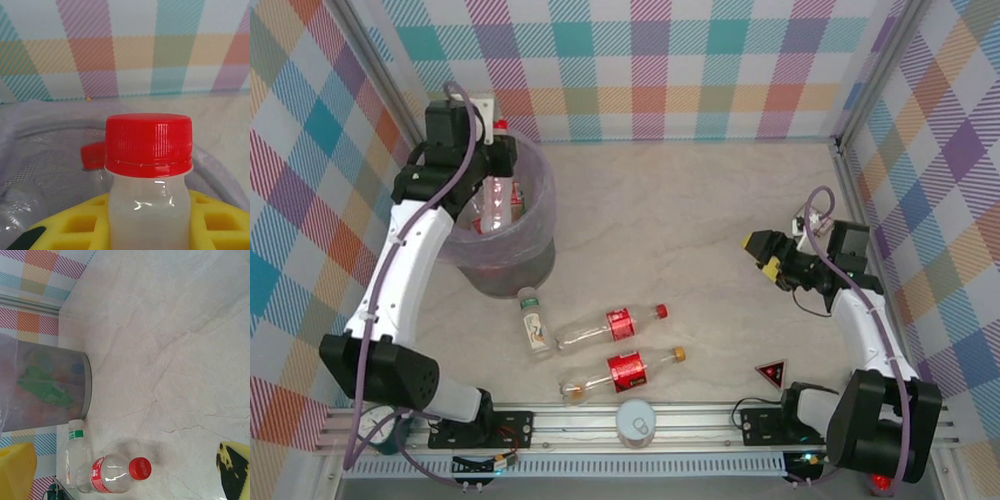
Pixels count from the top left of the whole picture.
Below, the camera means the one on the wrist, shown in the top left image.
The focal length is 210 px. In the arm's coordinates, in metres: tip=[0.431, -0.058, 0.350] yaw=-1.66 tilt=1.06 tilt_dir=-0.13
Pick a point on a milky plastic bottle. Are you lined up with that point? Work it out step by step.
Milky plastic bottle: at (148, 208)
Where the gripper would land if lowered straight down: (148, 203)
Error right in the image ~ -0.003 m
Error up in the image ~ -0.009 m
Image right, in the arm's axes = (cos(yaw), sin(yaw)) = (cos(-1.66), sin(-1.66)) = (-0.089, -0.996)
Image up, in the arm's axes = (-sin(yaw), cos(yaw)) = (0.996, -0.089)
Move = error right * image right + error up * image up = -0.003 * (-0.089, -0.996) + (-0.009) * (0.996, -0.089) = (-0.009, 0.004) m
Target = tip + move = (0.431, -0.058) + (-0.009, 0.004) = (0.422, -0.054) m
Length of the move = sqrt((-0.009)**2 + 0.004**2) = 0.010 m
Lined up (within 0.02 m)? 0.010 < 0.02, so yes
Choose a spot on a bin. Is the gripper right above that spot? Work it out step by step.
Bin: at (30, 156)
Where the gripper would land if lowered straight down: (148, 203)
Error right in the image ~ -0.104 m
Error up in the image ~ 0.060 m
Image right, in the arm's axes = (cos(yaw), sin(yaw)) = (cos(-1.66), sin(-1.66)) = (-0.089, -0.996)
Image up, in the arm's axes = (-sin(yaw), cos(yaw)) = (0.996, -0.089)
Move = error right * image right + error up * image up = -0.104 * (-0.089, -0.996) + 0.060 * (0.996, -0.089) = (0.069, 0.098) m
Target = tip + move = (0.431, -0.058) + (0.069, 0.098) = (0.500, 0.040) m
Length of the move = sqrt(0.069**2 + 0.098**2) = 0.120 m
Lined up (within 0.02 m)? 0.120 >= 0.02, so no
